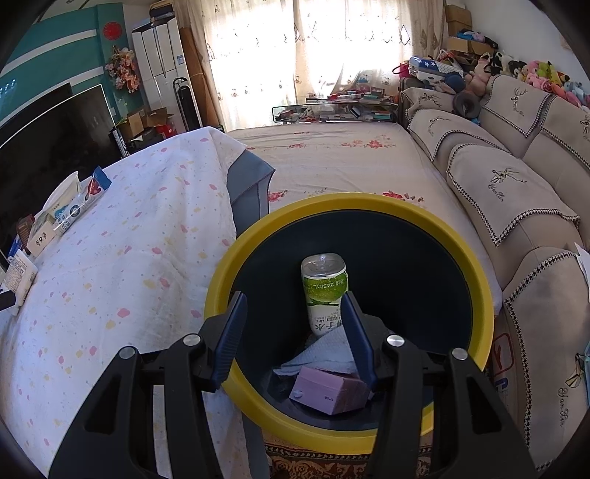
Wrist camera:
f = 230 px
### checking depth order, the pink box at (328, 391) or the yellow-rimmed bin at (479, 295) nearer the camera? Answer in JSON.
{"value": "yellow-rimmed bin"}

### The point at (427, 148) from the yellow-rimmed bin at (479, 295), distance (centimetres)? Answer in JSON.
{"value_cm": 142.5}

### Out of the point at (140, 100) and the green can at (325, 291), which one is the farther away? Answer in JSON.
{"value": "point at (140, 100)"}

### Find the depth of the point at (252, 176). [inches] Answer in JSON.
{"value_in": 14.6}

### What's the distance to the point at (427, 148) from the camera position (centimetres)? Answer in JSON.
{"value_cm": 118.2}

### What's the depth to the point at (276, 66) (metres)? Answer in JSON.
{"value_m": 1.956}

